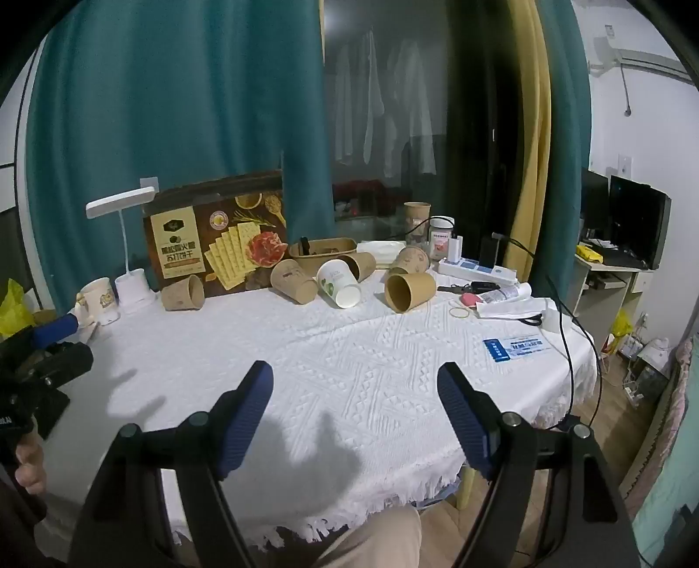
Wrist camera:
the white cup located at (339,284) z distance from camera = 0.497 meters
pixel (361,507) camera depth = 0.218 meters
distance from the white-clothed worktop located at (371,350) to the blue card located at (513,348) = 0.237 meters
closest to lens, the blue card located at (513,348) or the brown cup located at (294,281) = The blue card
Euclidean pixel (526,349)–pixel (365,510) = 0.340 meters
